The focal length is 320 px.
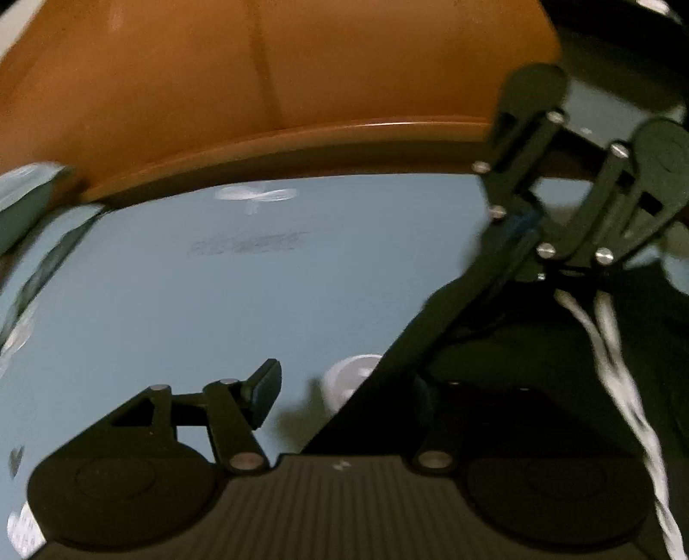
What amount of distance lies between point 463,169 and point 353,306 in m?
0.283

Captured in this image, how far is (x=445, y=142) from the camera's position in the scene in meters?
0.378

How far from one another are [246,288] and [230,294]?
0.66 inches

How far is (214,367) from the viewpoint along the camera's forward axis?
0.739 ft

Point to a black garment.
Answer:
(495, 365)

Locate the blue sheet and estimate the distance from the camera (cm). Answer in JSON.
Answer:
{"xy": [216, 302], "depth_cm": 27.5}

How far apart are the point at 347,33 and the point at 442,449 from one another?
0.435 m

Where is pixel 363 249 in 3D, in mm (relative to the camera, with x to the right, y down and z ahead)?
(21, -36, 297)

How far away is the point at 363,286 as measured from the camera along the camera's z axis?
265 millimetres

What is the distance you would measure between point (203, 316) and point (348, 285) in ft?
0.430

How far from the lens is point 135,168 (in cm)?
46.2

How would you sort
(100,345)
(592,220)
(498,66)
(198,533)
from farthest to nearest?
(498,66) → (100,345) → (592,220) → (198,533)

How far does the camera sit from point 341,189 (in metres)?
0.385

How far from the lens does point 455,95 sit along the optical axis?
342mm

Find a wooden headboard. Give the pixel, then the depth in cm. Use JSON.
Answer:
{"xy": [301, 86], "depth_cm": 36.5}

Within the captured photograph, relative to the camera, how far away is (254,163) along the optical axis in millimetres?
435

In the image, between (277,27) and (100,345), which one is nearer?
(100,345)

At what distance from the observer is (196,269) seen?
317 mm

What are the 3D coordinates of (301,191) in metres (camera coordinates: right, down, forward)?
(-0.051, -0.125, 0.397)

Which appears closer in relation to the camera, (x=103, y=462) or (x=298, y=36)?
(x=103, y=462)
